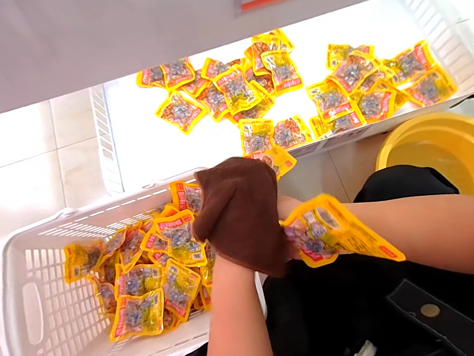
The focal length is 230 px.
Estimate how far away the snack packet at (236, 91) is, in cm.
58.0
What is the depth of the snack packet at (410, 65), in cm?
59.6
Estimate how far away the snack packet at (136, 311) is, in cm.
50.0
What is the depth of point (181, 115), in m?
0.586
